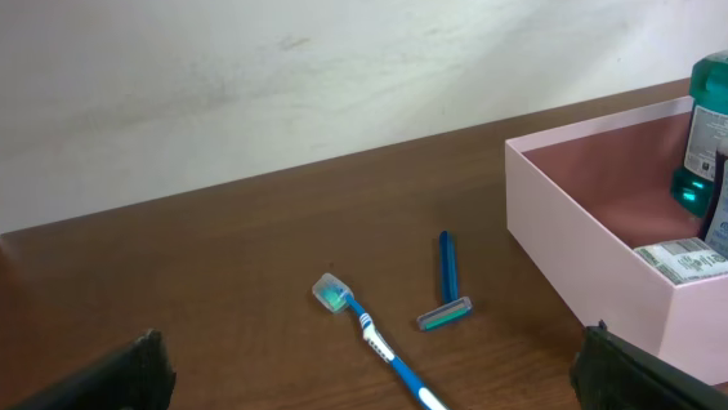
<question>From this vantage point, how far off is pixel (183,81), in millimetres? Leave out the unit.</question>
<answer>566</answer>
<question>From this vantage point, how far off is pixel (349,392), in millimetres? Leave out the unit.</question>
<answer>285</answer>
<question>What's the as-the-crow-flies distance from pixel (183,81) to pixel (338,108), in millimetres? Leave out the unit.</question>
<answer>210</answer>
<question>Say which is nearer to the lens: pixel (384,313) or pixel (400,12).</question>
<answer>pixel (384,313)</answer>
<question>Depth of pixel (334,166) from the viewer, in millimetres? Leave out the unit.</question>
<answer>607</answer>
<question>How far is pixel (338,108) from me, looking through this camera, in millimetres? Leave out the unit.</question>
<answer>601</answer>
